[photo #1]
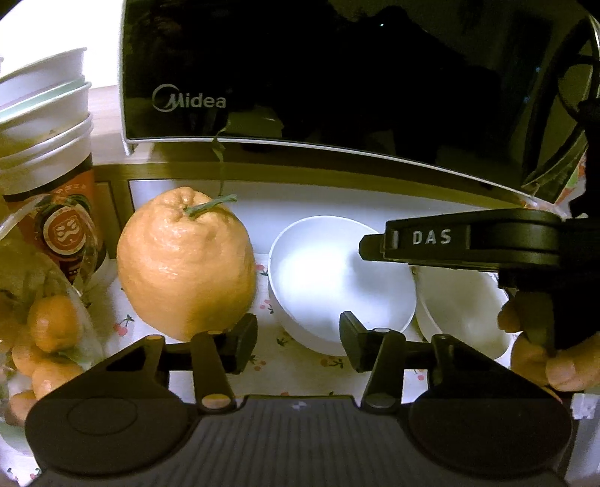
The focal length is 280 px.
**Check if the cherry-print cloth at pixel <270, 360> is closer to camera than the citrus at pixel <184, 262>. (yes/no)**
no

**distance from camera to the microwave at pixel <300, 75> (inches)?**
4.7

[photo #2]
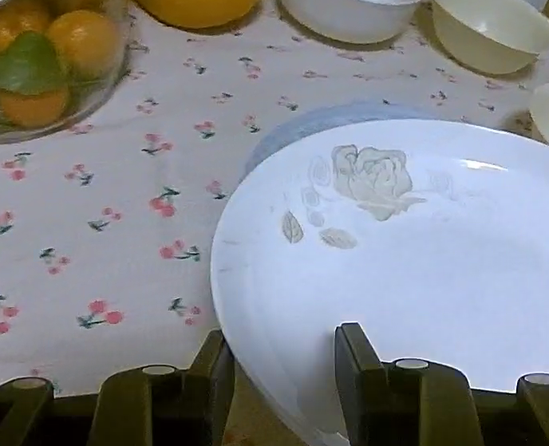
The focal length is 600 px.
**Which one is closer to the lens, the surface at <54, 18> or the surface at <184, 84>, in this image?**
surface at <54, 18>

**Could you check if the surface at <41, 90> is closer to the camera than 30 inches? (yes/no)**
yes

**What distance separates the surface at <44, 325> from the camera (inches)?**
8.5

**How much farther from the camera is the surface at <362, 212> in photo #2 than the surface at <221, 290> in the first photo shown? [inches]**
1.7

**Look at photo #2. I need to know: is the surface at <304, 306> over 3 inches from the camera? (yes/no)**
yes

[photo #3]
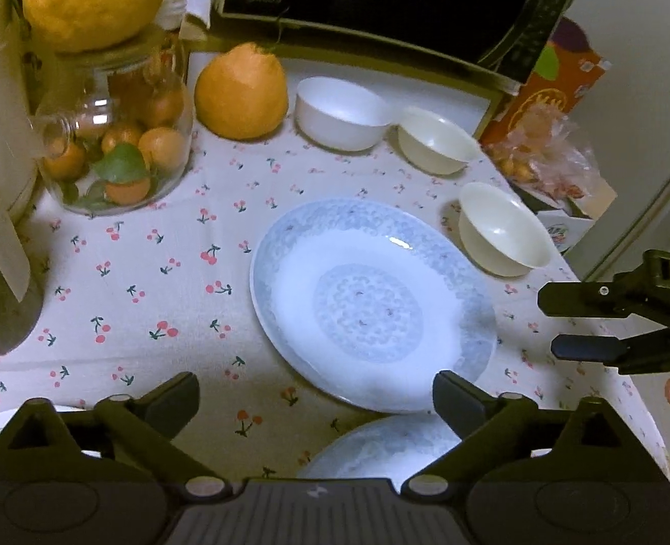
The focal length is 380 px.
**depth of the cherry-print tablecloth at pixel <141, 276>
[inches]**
8.7

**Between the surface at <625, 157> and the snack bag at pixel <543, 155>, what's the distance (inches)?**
9.3

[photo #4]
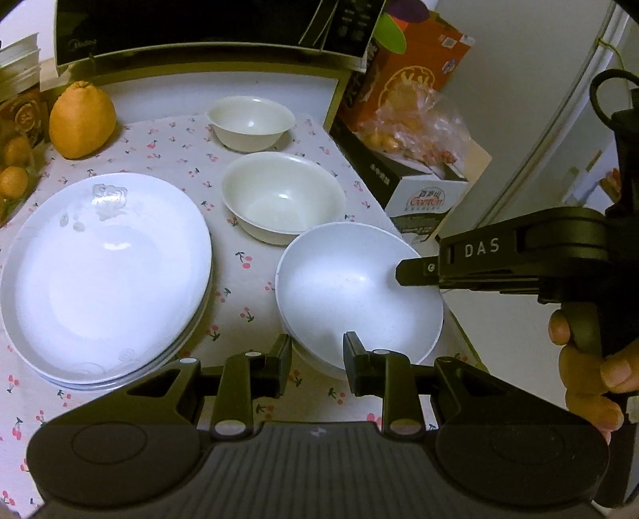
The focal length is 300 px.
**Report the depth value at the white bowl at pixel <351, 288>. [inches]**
8.0

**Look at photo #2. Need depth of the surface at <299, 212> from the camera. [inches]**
7.2

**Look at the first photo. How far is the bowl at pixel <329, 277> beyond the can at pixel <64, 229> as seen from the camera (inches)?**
2.8

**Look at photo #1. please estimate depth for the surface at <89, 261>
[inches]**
6.3

